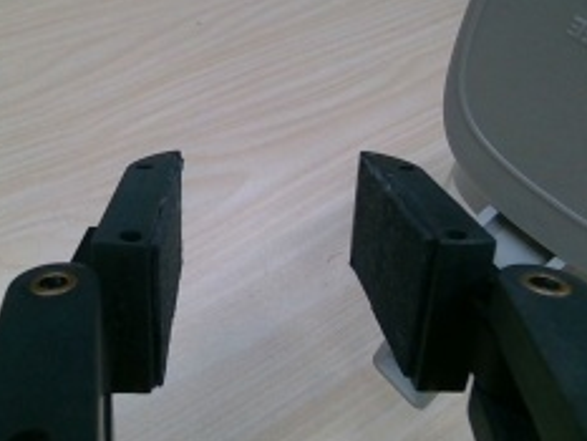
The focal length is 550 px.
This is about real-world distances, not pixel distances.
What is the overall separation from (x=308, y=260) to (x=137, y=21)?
0.199 metres

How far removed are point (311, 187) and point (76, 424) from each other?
219mm

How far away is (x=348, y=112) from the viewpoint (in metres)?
0.304

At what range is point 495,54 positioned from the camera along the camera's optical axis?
12.2 cm

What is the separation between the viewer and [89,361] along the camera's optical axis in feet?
0.195

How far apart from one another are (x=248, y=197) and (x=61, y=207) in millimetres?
85

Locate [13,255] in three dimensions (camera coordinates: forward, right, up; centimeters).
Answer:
(21.8, -11.7, -1.5)

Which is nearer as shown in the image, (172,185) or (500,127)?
(172,185)

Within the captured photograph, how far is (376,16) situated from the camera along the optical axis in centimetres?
36.9

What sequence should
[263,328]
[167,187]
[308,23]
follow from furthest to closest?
[308,23] → [263,328] → [167,187]

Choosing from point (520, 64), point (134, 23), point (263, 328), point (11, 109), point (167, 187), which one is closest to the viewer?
point (167, 187)

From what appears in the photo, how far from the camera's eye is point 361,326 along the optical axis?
224mm

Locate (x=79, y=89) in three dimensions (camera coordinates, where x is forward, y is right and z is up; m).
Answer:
(0.285, -0.117, 0.071)

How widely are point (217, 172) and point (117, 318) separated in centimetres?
18.7

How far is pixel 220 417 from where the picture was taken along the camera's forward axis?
7.61 inches

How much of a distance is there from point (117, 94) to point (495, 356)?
25.7cm

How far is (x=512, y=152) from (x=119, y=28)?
10.59 inches

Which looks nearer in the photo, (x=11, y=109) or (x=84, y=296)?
(x=84, y=296)

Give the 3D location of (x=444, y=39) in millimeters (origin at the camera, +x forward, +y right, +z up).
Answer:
(364, 97, 118)

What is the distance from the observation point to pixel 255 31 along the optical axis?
340mm

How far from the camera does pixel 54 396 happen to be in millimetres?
54

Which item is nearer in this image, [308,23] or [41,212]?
[41,212]

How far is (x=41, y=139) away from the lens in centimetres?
25.9
